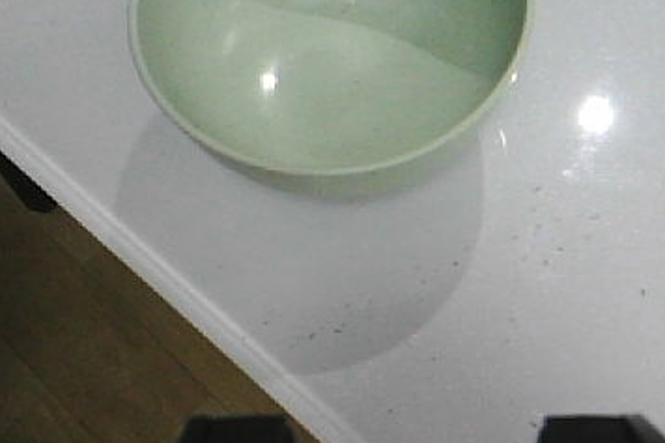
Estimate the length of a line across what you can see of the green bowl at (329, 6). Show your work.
Real size ≈ 12.7 cm
Edges: (131, 13), (525, 13)
Size in pixels = 525 − 131 = 394 px
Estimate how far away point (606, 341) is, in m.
0.316
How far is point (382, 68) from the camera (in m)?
0.351
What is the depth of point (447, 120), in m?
0.333
